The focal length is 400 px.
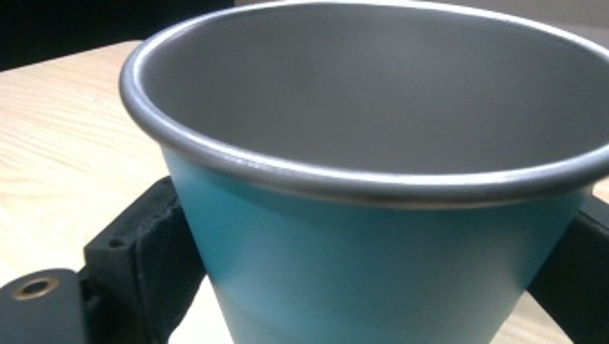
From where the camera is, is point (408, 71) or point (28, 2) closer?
point (408, 71)

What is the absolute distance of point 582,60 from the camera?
7.0cm

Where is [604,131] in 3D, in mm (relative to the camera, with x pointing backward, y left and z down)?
(-61, -48, -7)

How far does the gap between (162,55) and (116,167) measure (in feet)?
0.93

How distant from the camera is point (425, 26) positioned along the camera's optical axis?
0.10m

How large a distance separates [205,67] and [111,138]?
1.060 ft

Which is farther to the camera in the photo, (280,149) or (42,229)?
(42,229)

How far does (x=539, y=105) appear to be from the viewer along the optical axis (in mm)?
81

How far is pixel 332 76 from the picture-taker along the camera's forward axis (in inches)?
4.37

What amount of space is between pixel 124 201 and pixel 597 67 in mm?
289

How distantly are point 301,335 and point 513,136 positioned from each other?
0.06m

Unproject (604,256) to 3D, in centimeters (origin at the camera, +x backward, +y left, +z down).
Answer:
(-6.6, -5.2, 1.5)

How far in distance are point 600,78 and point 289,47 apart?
0.07 metres

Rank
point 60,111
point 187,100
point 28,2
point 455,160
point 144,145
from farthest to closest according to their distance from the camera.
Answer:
point 28,2, point 60,111, point 144,145, point 455,160, point 187,100

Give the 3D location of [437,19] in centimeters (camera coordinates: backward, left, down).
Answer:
(-9.4, -3.3, -3.8)

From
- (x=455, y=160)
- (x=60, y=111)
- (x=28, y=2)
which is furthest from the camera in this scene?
(x=28, y=2)

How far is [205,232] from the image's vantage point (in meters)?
0.06

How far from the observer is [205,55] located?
0.09 m

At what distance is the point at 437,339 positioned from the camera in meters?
0.06

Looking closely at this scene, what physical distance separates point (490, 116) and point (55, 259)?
0.822ft

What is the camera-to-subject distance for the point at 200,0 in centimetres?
142.3

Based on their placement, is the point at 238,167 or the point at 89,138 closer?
the point at 238,167

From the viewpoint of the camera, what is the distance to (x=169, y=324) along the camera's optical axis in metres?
0.08
